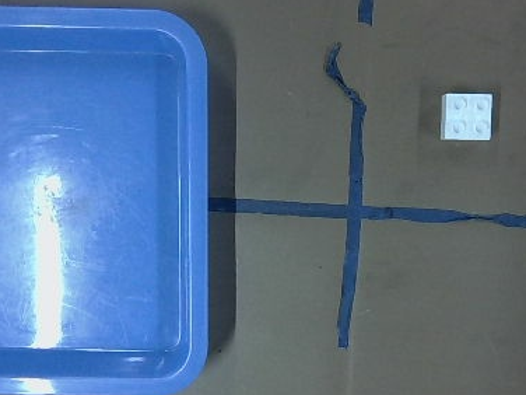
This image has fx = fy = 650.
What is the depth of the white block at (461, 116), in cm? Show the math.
Actual size ≈ 3.4 cm
Edges: (442, 116), (491, 116)
Apparent size = 491 - 442 = 49 px
Depth = focal length · actual size / apparent size = 650 · 3.4 / 49 = 45.1 cm
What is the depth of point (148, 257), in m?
0.474
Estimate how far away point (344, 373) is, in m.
0.486
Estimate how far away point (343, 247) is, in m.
0.477
